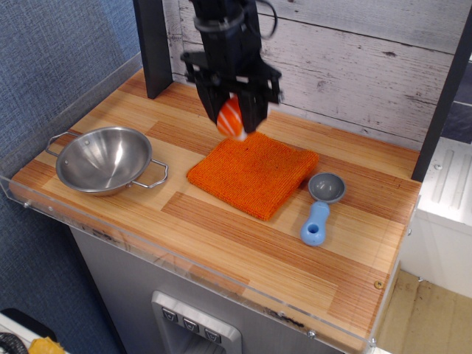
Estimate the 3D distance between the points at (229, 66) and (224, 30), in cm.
3.5
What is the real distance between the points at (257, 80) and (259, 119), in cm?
5.7
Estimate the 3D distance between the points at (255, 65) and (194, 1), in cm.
7.4
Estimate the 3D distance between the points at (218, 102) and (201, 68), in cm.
3.7
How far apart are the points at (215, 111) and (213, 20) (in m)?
0.101
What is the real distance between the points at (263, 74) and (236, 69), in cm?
2.4
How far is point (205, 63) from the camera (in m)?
0.396
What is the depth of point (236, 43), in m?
0.366
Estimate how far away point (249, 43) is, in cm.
38.3
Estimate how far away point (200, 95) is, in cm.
41.8
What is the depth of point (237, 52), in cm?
37.2
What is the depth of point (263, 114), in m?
0.424
